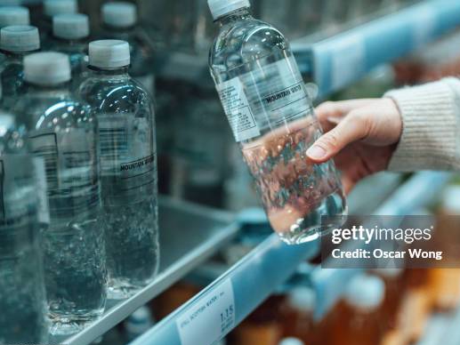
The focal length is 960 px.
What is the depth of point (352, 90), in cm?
138.5
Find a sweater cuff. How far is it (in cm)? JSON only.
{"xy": [425, 128], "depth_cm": 89.3}
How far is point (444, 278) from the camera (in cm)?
143.8
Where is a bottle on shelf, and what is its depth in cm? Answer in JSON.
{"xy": [67, 191], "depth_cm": 71.6}
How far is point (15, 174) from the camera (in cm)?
68.0
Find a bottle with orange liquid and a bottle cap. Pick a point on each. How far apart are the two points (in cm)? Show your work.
Bottle with orange liquid: pixel (452, 247), depth: about 147.7 cm
Bottle cap: pixel (46, 68), depth: about 68.1 cm
Gap in the image plane: about 47.5 cm
Depth gap = 147.7 - 68.1 = 79.6 cm
Straight-line distance = sqrt(gap in the image plane^2 + depth gap^2) = sqrt(47.5^2 + 79.6^2) = 92.7 cm
